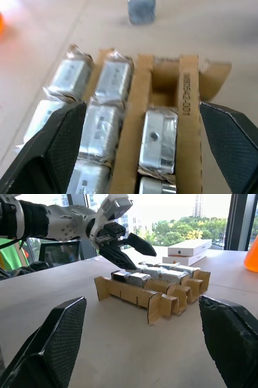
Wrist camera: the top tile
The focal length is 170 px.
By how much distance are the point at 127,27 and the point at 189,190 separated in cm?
22.5

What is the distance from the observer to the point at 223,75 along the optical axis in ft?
0.48

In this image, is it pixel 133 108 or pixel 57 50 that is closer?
pixel 133 108

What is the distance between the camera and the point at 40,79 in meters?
0.21

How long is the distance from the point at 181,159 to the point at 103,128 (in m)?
0.06

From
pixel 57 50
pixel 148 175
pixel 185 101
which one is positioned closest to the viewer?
pixel 148 175

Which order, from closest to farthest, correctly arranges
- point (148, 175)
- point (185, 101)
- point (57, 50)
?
1. point (148, 175)
2. point (185, 101)
3. point (57, 50)

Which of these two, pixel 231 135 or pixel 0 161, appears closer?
pixel 231 135

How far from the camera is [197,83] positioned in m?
0.15

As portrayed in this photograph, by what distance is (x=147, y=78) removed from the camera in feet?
0.52

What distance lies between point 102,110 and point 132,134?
0.03 m

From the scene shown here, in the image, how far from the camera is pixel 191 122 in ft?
0.43

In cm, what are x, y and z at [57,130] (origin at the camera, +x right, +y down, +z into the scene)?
(-2.8, 1.3, 6.4)

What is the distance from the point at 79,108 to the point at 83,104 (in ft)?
0.04

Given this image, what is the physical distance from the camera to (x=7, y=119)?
0.608ft

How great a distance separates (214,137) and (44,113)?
4.90 inches

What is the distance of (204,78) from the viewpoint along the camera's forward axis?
0.508ft

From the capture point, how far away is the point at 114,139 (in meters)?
0.12

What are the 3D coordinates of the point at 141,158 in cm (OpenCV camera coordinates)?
(0.9, 4.2, 11.1)

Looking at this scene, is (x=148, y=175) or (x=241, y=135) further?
(x=148, y=175)

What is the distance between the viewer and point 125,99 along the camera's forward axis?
145 mm

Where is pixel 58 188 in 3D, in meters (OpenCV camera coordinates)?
(-0.028, 0.036, 0.065)

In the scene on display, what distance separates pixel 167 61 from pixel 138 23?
0.11m
